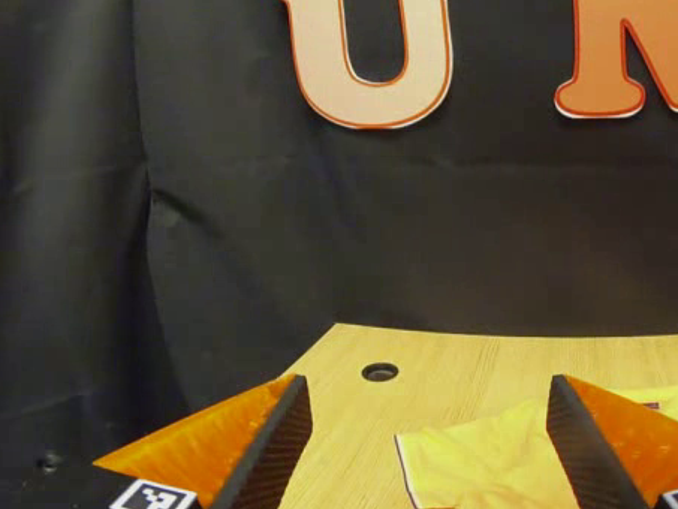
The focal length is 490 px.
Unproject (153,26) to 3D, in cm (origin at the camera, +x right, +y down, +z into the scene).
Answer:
(-38.7, -47.7, 78.9)

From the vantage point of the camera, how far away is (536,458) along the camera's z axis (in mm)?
466

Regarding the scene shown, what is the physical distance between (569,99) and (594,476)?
0.584m

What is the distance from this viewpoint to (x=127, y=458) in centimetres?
10.3

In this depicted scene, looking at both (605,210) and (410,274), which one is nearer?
(605,210)

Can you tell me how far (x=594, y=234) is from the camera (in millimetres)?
621

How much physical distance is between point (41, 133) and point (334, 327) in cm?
66.2

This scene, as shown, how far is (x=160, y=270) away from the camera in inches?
37.01

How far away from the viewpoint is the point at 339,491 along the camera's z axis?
1.556 ft

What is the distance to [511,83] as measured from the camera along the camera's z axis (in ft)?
1.895

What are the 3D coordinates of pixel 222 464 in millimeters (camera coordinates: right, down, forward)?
(-31, 60, 107)

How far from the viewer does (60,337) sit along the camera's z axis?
73.5 cm

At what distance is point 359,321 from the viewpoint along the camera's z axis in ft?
2.861

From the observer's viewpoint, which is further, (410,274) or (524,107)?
(410,274)

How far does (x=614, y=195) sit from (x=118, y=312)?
2.857 feet

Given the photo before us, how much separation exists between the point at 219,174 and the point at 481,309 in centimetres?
53.2

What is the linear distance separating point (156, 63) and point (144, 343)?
0.613 m

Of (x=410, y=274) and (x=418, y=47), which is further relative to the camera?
(x=410, y=274)

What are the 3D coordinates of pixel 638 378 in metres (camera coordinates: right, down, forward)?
(0.406, 0.219, 0.564)

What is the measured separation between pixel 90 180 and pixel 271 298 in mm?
420

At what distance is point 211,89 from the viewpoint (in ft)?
2.583
